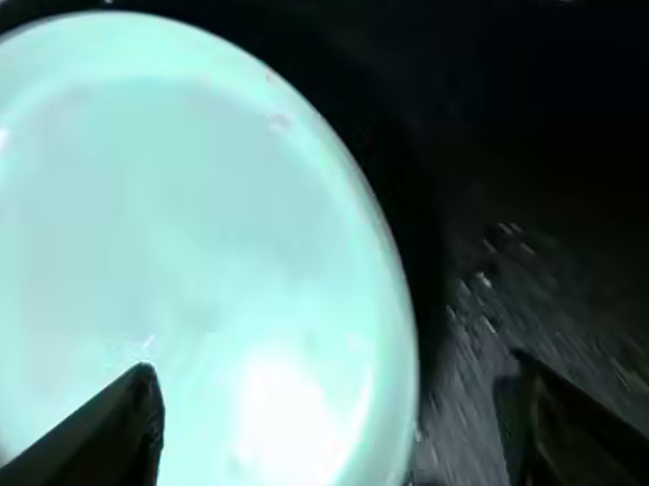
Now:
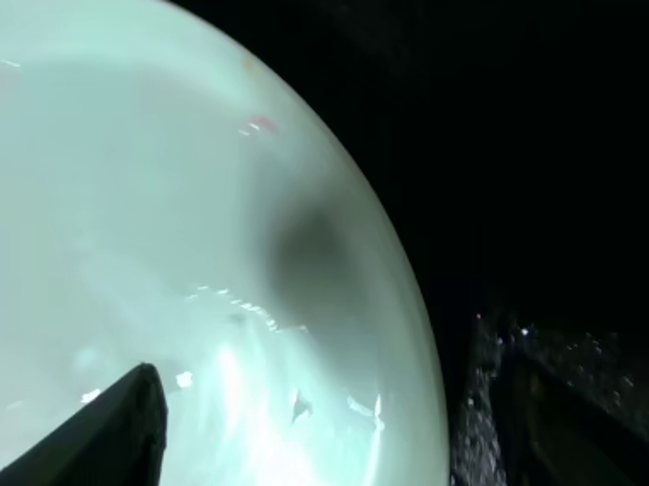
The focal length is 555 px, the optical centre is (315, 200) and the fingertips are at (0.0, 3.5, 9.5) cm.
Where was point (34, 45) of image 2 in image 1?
[111, 69]
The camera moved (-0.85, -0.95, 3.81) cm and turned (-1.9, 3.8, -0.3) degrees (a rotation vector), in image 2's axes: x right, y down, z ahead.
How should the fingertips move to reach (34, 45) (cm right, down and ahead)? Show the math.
Same point in image 1: (111, 69)
Lens distortion: small
Corrected for the turn = (111, 69) rotated by (1.9, -3.8, 0.3) degrees = (67, 44)
Shift in x = 67 - 34 = 33 px
Pixels from centre = 67 - 315 = -248 px
Depth = (focal length × move right - pixels from centre × move ahead) / shift = (555 × (-0.85) - (-248) × 3.81) / 33 = (-471.75 - (-944.88)) / 33 = 473.13 / 33 = 14.3 cm
Right of the camera = (x - centre x) × depth / focal length = (34 - 315) × 14.3 / 555 = -7.2 cm
Down from the camera = (y - centre y) × depth / focal length = (45 - 200) × 14.3 / 555 = -4.0 cm
From the fingertips = (right, down, depth) - fingertips = (-7.2, -4.0, 14.3) - (0.0, 3.5, 9.5) = (-7.2, -7.5, 4.8) cm
Would closing now pinch that exact spot? no
